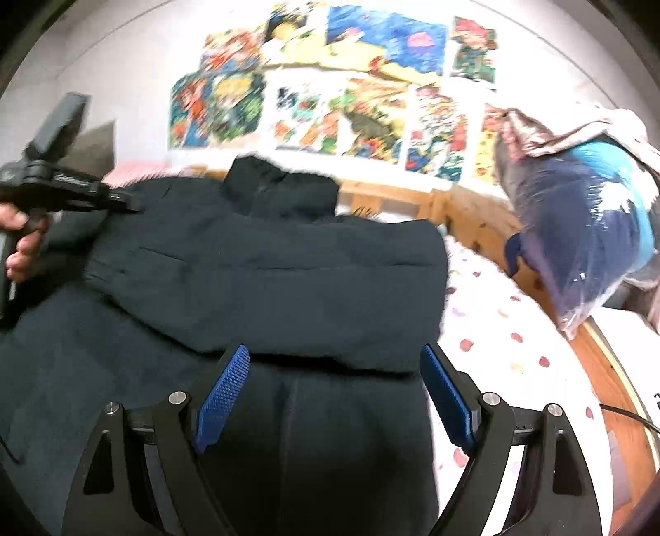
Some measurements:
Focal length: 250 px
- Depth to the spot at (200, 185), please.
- 43.2 centimetres
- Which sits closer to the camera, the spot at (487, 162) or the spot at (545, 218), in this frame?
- the spot at (545, 218)
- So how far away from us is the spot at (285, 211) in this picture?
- 45.1 centimetres
